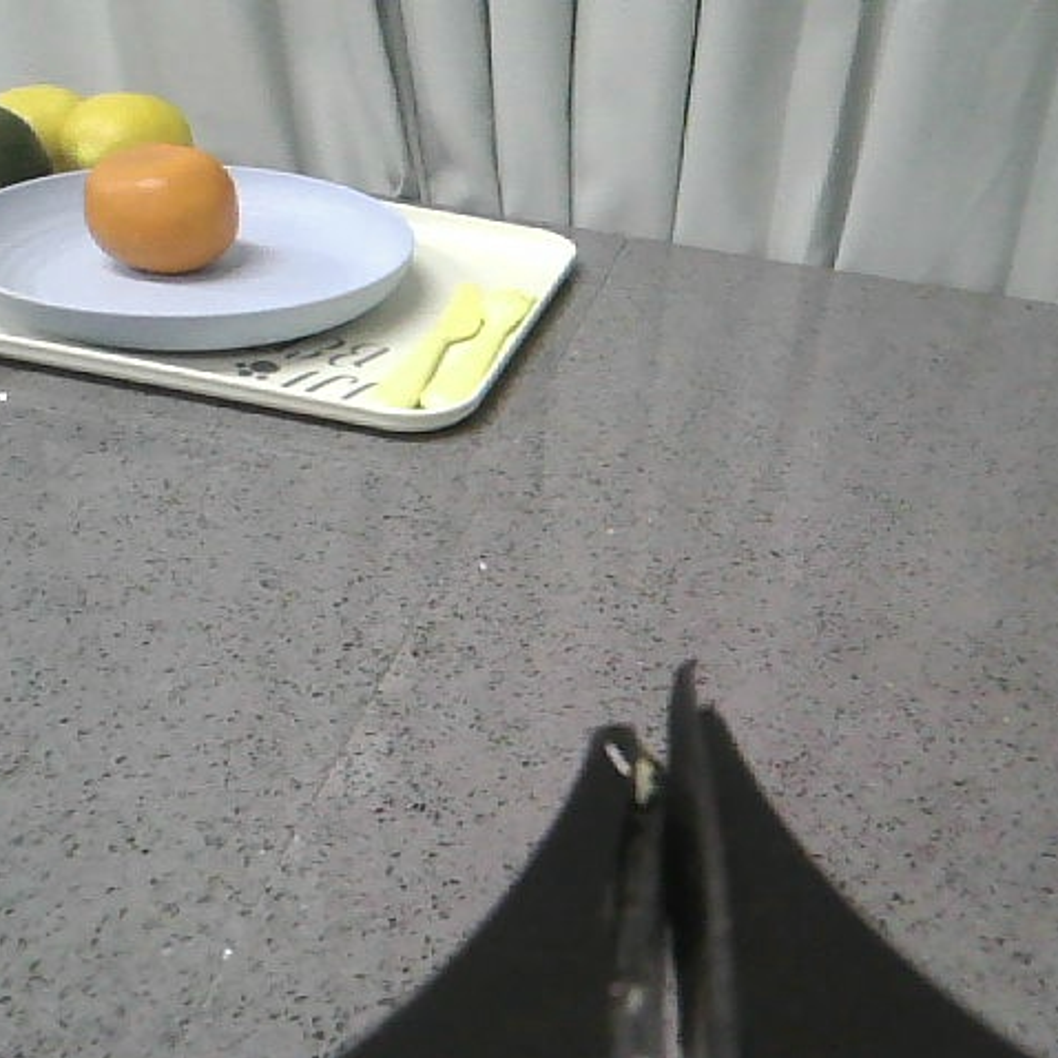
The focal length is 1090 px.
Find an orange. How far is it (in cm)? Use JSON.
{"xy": [158, 200], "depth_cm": 54.4}
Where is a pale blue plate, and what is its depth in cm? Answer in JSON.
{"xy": [322, 253], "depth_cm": 63.9}
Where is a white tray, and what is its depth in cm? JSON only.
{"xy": [322, 375], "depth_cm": 51.9}
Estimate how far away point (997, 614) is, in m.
0.42
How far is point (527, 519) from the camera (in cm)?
44.1
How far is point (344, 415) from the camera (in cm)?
47.8
